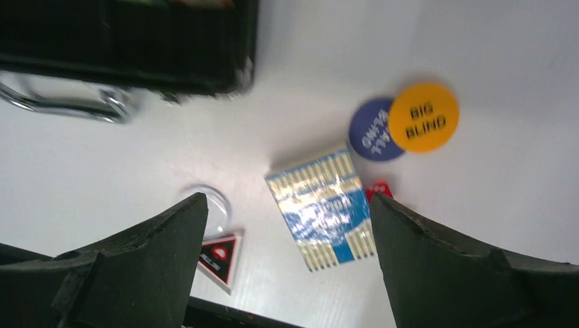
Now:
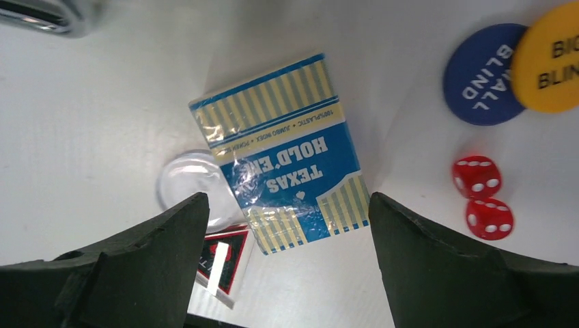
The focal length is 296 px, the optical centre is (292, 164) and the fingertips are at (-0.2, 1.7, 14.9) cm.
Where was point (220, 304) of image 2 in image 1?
[221, 291]
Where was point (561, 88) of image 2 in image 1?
[423, 137]
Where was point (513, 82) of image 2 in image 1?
[392, 133]
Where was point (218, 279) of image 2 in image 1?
[218, 272]
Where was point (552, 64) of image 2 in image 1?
[413, 121]
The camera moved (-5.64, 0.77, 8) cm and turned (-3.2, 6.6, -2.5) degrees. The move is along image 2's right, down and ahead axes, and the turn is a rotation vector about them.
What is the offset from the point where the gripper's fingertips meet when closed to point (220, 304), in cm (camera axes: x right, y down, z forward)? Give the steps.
In image 1: (221, 291)
Lens distortion: small
With the camera's turn undone = (221, 291) rotated by (3.2, -6.6, 2.5) degrees = (181, 272)
Shift in x = 181 - 220 = -39 px
Pixels from centre = 181 - 292 = -111 px
Depth = (focal length * move right - pixels from centre * move ahead) / shift = (296 * (-5.64) - (-111) * 8) / (-39) = (-1669.44 - (-888)) / (-39) = -781.44 / (-39) = 20.0 cm
Right of the camera = (x - centre x) * depth / focal length = (220 - 292) * 20.0 / 296 = -4.9 cm
Down from the camera = (y - centre y) * depth / focal length = (304 - 164) * 20.0 / 296 = 9.5 cm
From the fingertips = (right, down, depth) - fingertips = (-4.9, 9.5, 20.0) - (-0.2, 1.7, 14.9) = (-4.7, 7.8, 5.1) cm
Between the fingers? no
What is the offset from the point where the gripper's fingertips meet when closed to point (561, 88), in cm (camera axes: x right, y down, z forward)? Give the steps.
In image 1: (423, 137)
Lens distortion: small
With the camera's turn undone = (423, 137) rotated by (3.2, -6.6, 2.5) degrees = (386, 127)
Shift in x = 386 - 561 = -175 px
Pixels from centre = 386 - 292 = 94 px
Depth = (focal length * move right - pixels from centre * move ahead) / shift = (296 * (-5.64) - 94 * 8) / (-175) = (-1669.44 - 752) / (-175) = -2421.44 / (-175) = 13.8 cm
Right of the camera ~ 12.8 cm
Down from the camera ~ -3.6 cm
From the fingertips = (right, down, depth) - fingertips = (12.8, -3.6, 13.8) - (-0.2, 1.7, 14.9) = (13.0, -5.3, -1.1) cm
Between the fingers? no
